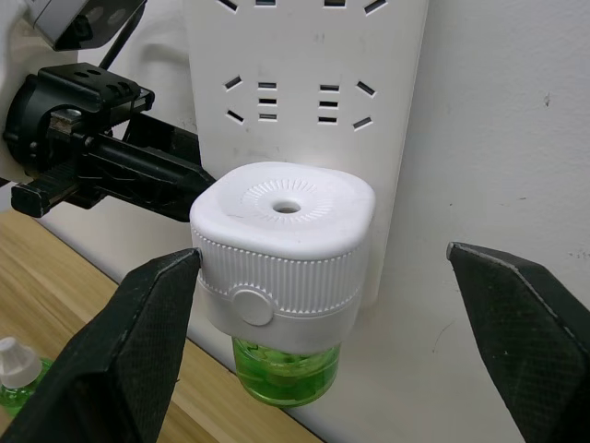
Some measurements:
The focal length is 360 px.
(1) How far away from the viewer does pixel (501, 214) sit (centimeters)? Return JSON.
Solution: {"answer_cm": 15.2}
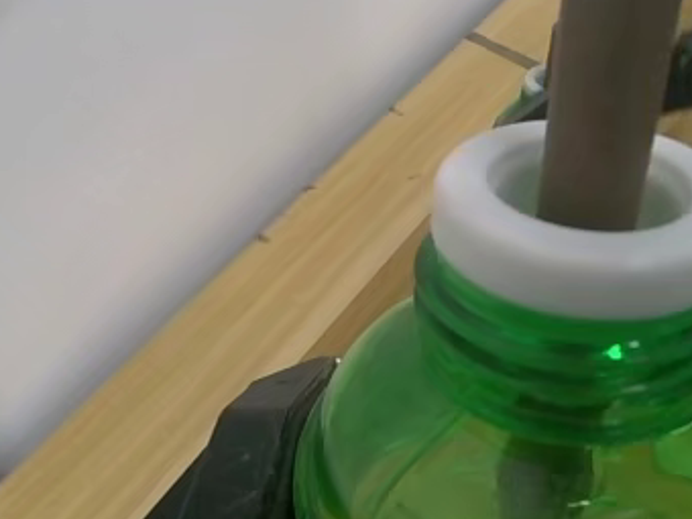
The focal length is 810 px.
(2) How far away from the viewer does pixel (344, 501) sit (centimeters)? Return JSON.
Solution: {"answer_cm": 6.4}
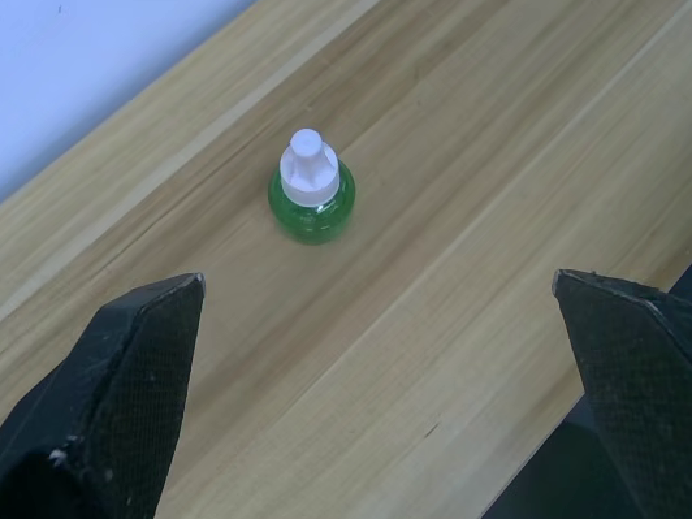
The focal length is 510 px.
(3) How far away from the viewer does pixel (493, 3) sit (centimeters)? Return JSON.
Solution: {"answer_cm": 35.1}
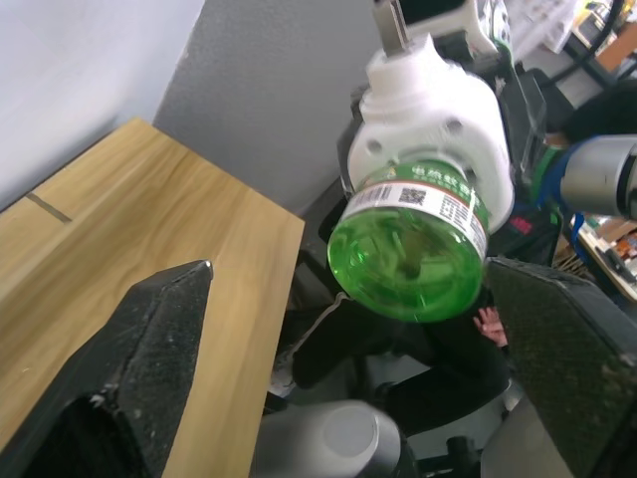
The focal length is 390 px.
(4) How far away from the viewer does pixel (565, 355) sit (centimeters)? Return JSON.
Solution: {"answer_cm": 7.2}
